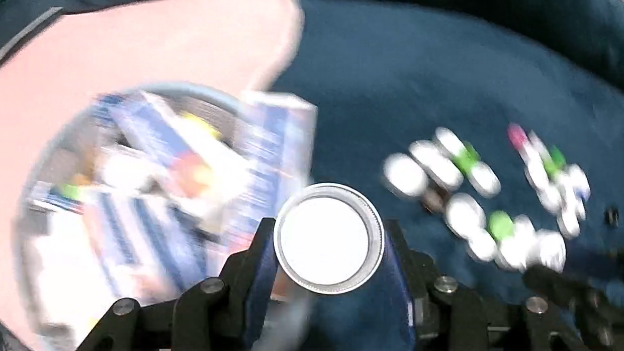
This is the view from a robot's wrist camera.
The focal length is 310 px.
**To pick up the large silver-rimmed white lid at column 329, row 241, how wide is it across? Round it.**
~4 cm.

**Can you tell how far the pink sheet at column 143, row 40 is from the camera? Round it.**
~39 cm.

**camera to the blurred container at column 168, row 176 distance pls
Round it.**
~19 cm.

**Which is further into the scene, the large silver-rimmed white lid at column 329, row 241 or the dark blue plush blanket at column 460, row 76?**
The dark blue plush blanket.

